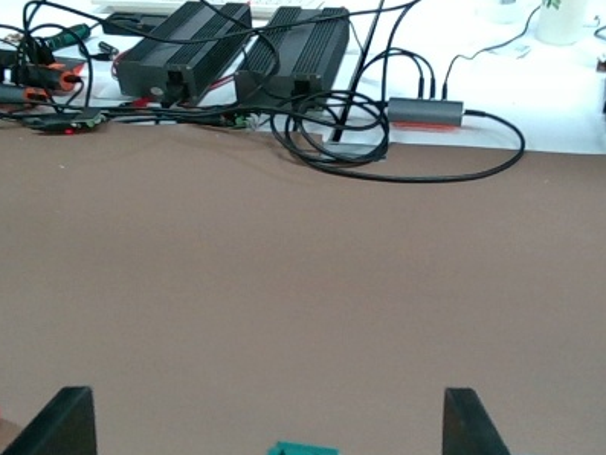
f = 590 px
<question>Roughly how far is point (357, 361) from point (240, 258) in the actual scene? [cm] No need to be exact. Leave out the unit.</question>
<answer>16</answer>
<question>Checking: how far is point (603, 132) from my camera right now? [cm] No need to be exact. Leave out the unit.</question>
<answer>72</answer>
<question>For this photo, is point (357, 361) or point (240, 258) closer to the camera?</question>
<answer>point (357, 361)</answer>
